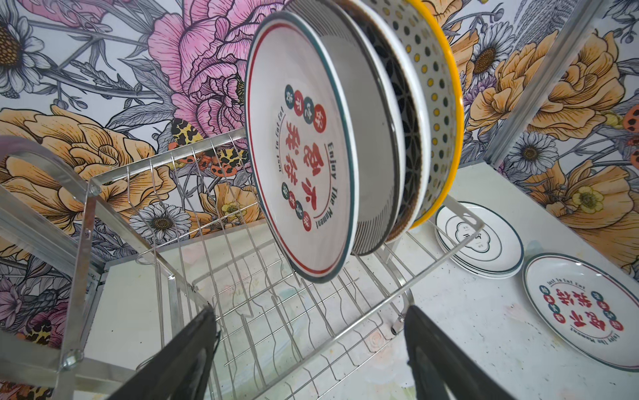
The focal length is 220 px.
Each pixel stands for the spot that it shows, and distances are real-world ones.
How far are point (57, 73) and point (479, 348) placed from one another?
79.0 cm

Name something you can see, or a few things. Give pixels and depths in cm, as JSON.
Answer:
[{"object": "racked red-character plate", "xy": [304, 156], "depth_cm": 19.5}, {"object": "dish rack", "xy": [84, 222], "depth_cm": 20.5}, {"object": "yellow-rimmed dotted plate", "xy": [439, 104], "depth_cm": 13.0}, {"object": "dark-patterned plate", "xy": [412, 138], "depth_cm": 12.9}, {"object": "striped-back plate", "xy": [373, 138], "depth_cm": 12.7}, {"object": "flowered wall", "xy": [104, 69], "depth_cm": 33.2}]

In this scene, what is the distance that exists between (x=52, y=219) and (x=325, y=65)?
646mm

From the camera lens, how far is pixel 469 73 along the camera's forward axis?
1.735 feet

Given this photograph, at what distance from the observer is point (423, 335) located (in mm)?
82

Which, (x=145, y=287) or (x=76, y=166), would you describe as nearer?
(x=76, y=166)

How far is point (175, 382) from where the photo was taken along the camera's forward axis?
0.065m

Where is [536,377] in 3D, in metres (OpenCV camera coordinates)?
(0.377, 0.287, 0.377)

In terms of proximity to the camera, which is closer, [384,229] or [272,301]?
[384,229]

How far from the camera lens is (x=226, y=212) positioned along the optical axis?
1.917 feet

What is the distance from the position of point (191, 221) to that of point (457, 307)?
0.628 meters

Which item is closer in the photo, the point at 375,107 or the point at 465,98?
the point at 375,107

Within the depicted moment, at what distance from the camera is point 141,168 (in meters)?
0.262

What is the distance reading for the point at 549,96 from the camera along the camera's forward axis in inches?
23.49

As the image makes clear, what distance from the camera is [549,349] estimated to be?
401 mm

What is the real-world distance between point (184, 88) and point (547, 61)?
0.841 meters

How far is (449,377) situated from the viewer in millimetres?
69

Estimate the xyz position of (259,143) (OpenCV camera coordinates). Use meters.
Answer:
(-0.062, -0.054, 0.266)
